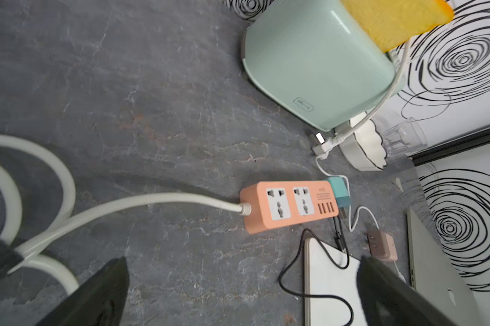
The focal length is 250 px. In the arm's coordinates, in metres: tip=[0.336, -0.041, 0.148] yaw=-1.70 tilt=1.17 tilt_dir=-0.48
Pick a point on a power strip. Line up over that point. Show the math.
Power strip: pixel (288, 207)
Going straight down, the gripper lands at: (121, 284)
Error right in the picture ≈ 0.163 m
Error up in the picture ≈ 0.079 m
Picture right, in the arm's axes = (cos(yaw), sin(yaw)) = (cos(-1.70), sin(-1.70)) = (-0.129, -0.992)
Picture up, in the arm's axes = (-sin(yaw), cos(yaw)) = (0.992, -0.129)
Move = error right × picture right + error up × picture up = 0.163 × (-0.129, -0.992) + 0.079 × (0.992, -0.129) = (0.057, -0.172) m
Target = tip + move = (0.336, -0.041) + (0.057, -0.172) = (0.393, -0.213) m
Distance to move = √(0.057² + (-0.172)²) = 0.181 m
Lined up to begin with (within 0.02 m)? 0.181 ≥ 0.02, so no
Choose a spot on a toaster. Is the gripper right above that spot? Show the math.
Toaster: pixel (310, 58)
Going straight down, the gripper lands at: (121, 284)
Error right in the picture ≈ 0.151 m
Error up in the picture ≈ 0.248 m
Picture right, in the arm's axes = (cos(yaw), sin(yaw)) = (cos(-1.70), sin(-1.70)) = (-0.129, -0.992)
Picture up, in the arm's axes = (-sin(yaw), cos(yaw)) = (0.992, -0.129)
Move = error right × picture right + error up × picture up = 0.151 × (-0.129, -0.992) + 0.248 × (0.992, -0.129) = (0.227, -0.182) m
Target = tip + move = (0.336, -0.041) + (0.227, -0.182) = (0.563, -0.223) m
Distance to move = √(0.227² + (-0.182)²) = 0.291 m
Lined up (within 0.02 m)? 0.291 ≥ 0.02, so no
